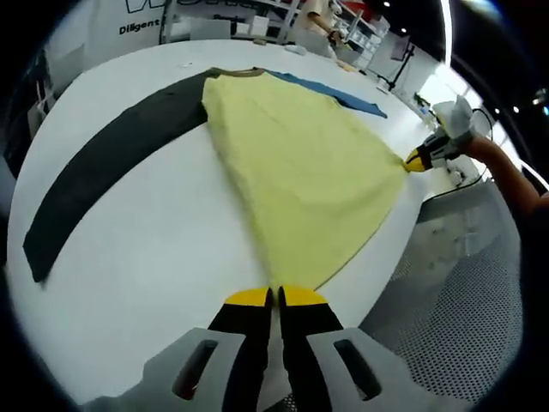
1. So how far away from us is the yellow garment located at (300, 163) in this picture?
approx. 20.5 cm
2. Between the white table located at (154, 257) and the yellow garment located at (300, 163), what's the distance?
approx. 17.5 cm
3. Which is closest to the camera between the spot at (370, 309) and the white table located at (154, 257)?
the white table located at (154, 257)
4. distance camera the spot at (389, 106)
approx. 69.4 cm
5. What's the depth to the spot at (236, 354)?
approx. 4.6 cm
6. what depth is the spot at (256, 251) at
approx. 13.8 cm
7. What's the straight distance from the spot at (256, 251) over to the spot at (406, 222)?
approx. 21.6 cm
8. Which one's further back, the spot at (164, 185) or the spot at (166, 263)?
the spot at (164, 185)
